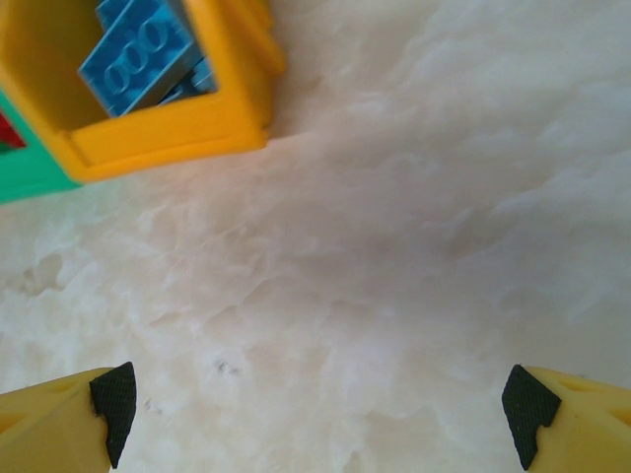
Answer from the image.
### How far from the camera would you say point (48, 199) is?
275 mm.

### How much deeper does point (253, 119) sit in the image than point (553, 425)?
97 mm.

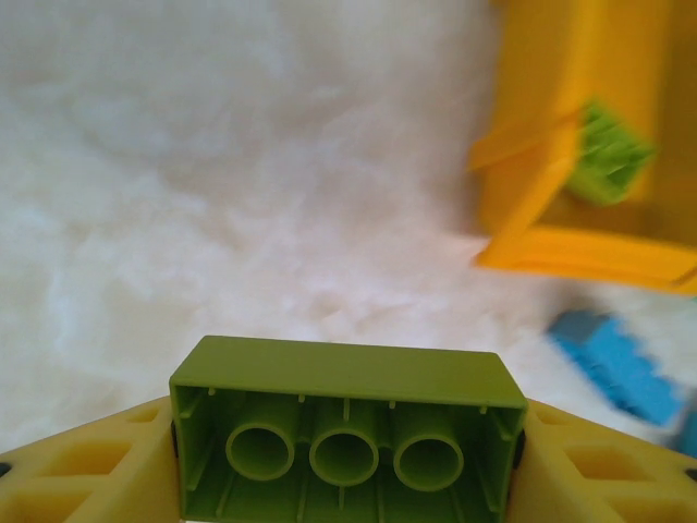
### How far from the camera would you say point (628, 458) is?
69 mm.

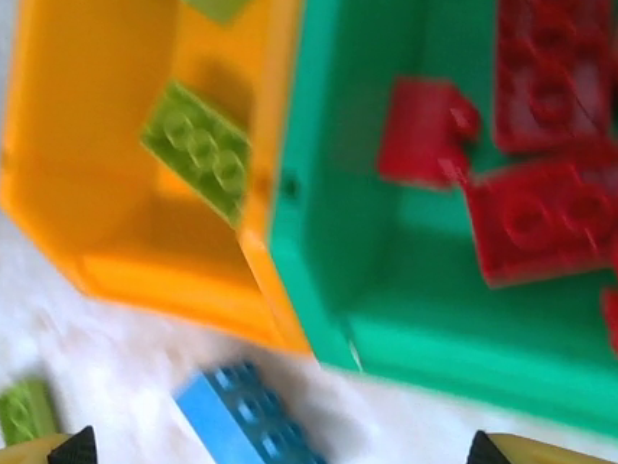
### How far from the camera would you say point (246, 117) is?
250 mm.

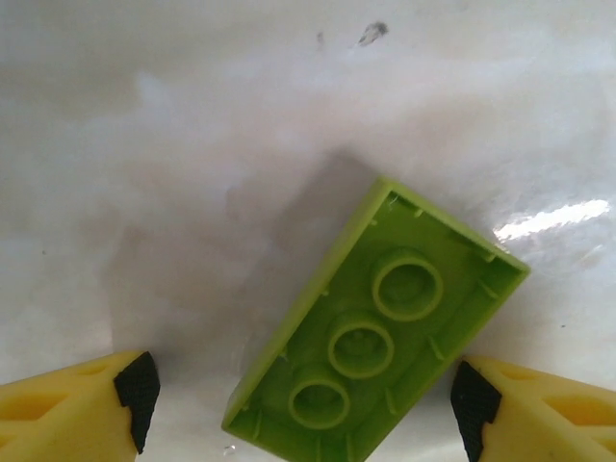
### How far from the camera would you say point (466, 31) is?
69 mm.

